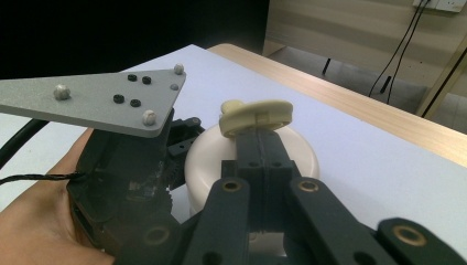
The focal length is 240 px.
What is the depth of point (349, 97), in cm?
42.3
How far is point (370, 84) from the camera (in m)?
1.656
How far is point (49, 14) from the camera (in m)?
0.616
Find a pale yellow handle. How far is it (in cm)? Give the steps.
Location: (256, 117)
Edge pixels: (219, 122), (292, 106)
Size in the image = √((292 - 219)² + (122 - 106)²) = 75 px
Actual size ≈ 3.4 cm
Depth = focal length · actual size / size in the image = 240 · 3.4 / 75 = 10.9 cm
